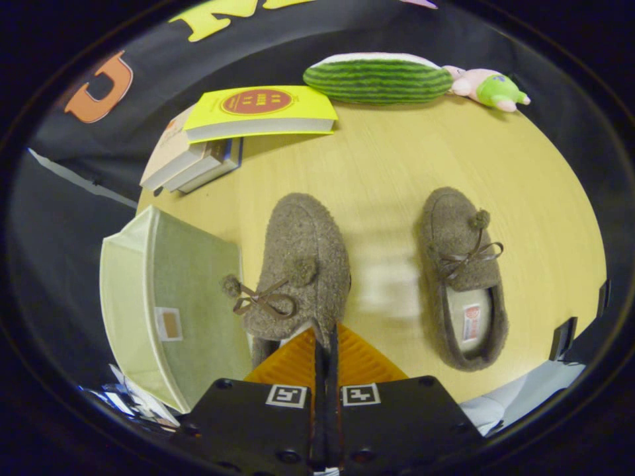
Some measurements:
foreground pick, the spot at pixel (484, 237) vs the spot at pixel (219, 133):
spot at pixel (484, 237)
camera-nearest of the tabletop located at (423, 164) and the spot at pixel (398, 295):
spot at pixel (398, 295)
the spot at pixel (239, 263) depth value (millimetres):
314
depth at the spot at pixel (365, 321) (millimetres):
236
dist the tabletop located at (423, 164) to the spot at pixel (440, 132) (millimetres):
109
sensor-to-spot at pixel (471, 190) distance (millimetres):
251
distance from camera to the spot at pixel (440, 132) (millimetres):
304
